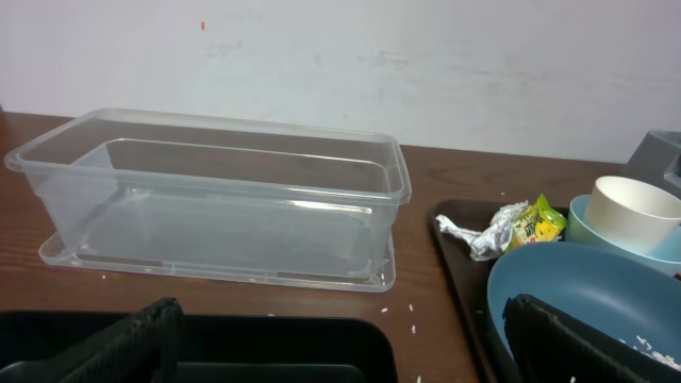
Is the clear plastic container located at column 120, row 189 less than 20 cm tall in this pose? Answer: yes
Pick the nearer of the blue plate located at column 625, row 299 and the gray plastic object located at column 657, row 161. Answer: the blue plate
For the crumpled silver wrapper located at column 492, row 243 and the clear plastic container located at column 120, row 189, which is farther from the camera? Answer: the crumpled silver wrapper
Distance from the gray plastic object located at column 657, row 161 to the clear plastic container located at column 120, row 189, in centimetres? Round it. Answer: about 65 cm
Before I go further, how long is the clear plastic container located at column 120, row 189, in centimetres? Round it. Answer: about 29 cm
